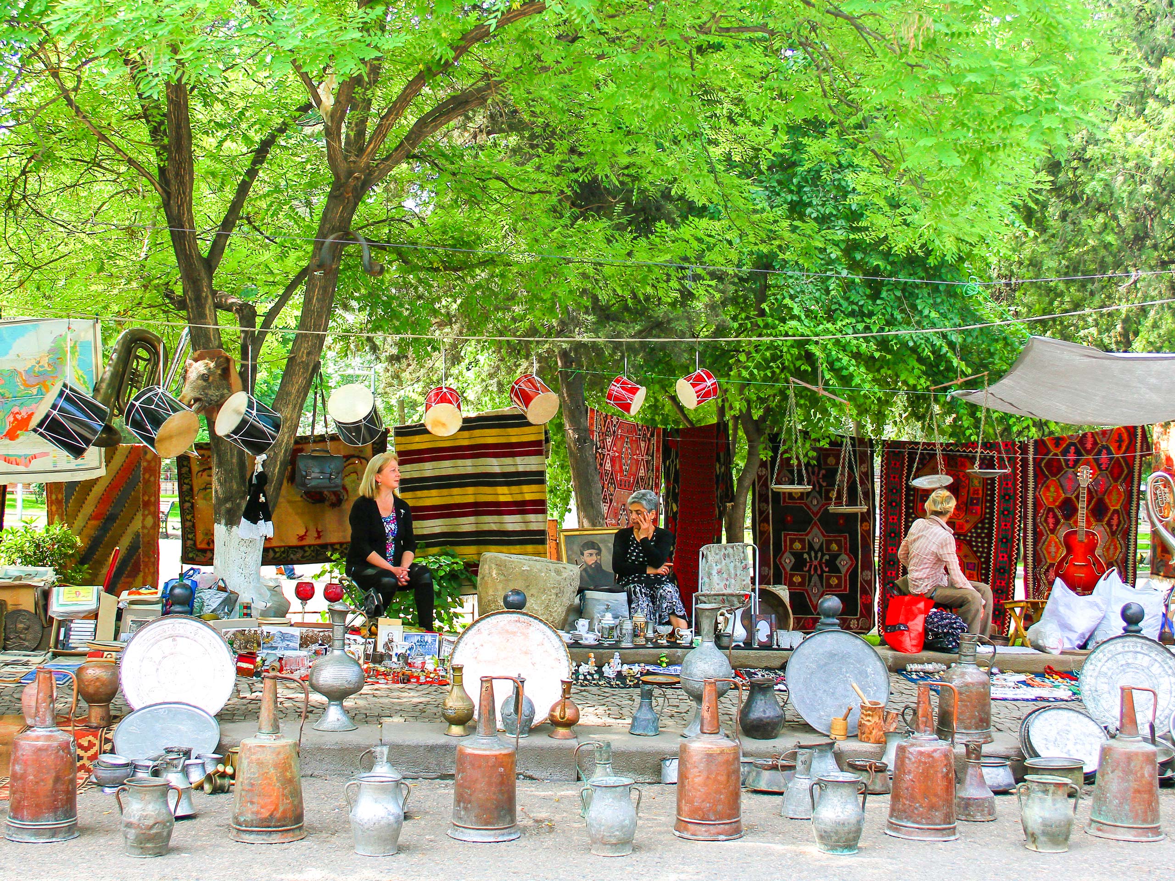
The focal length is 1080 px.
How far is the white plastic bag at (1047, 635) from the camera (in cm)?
907.8
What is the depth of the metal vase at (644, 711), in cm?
599.2
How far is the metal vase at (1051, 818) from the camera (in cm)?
457.4
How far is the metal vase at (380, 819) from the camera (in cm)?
431.6
